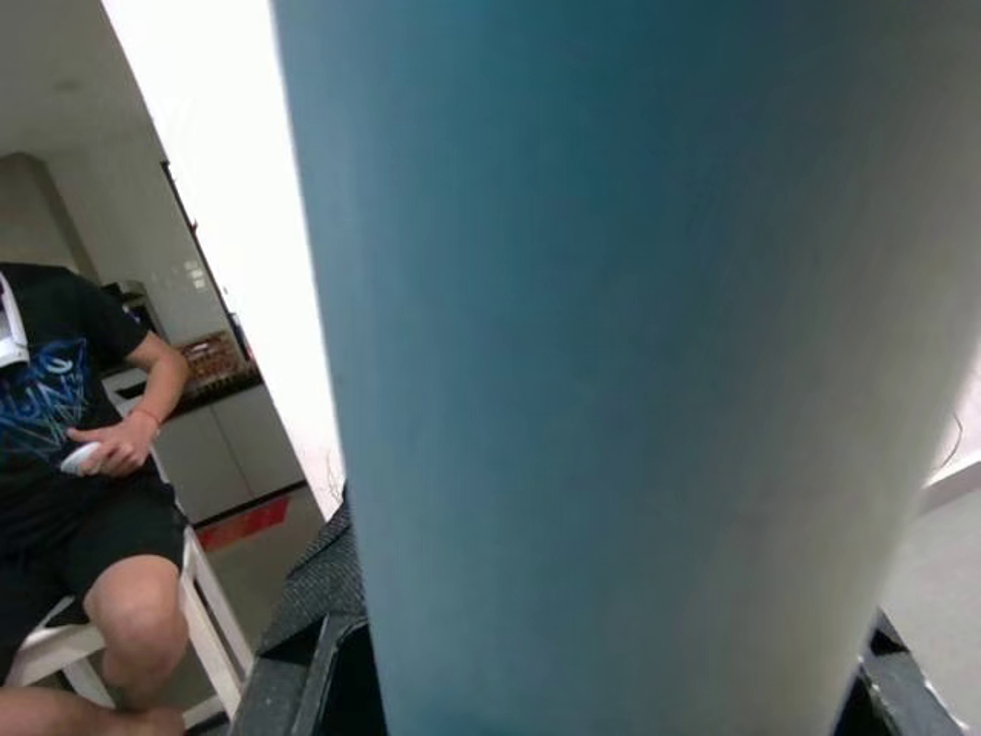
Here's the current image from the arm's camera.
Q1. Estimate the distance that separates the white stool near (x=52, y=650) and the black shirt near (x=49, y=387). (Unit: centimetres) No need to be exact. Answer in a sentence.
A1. It comes to 40 cm.

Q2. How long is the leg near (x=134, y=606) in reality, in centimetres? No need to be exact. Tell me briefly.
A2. 20 cm or so.

